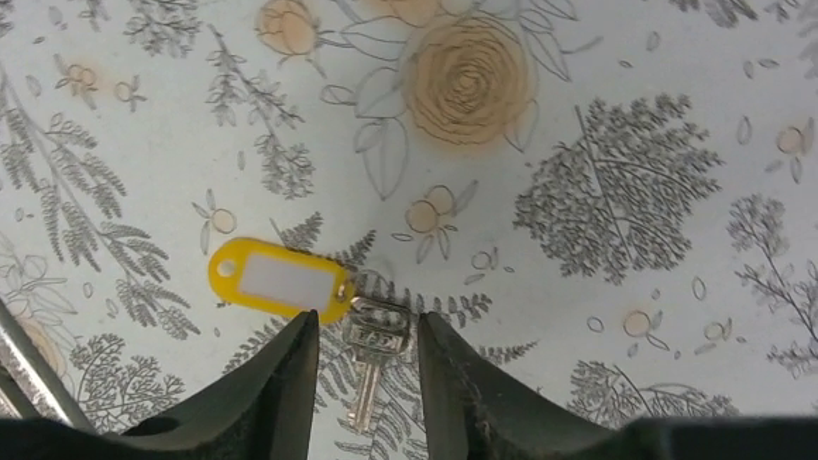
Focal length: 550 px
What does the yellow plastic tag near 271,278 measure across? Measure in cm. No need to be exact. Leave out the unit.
2
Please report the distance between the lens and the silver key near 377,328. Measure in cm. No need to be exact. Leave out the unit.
19
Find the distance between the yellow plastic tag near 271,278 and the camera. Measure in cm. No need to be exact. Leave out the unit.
19
